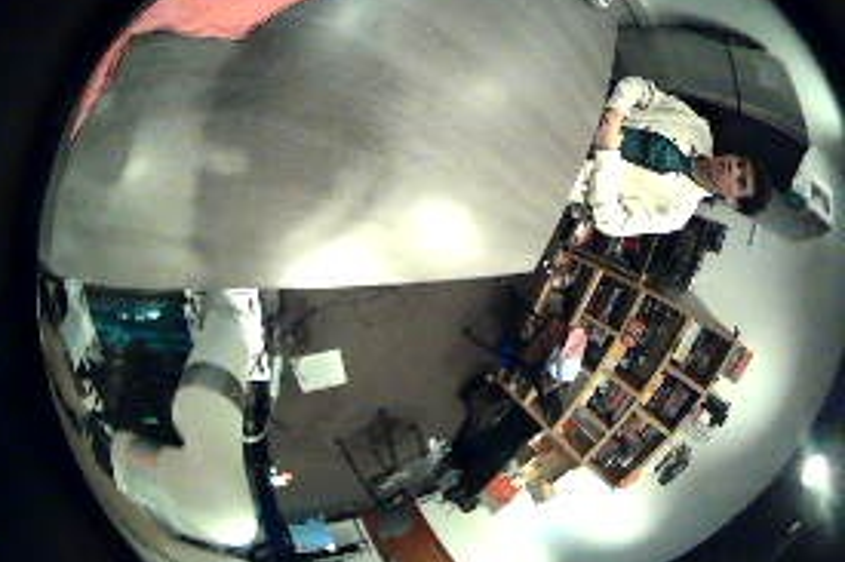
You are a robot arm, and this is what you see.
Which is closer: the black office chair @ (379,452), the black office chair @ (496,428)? Looks like the black office chair @ (379,452).
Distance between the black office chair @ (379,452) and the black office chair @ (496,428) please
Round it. That's roughly 48 inches.
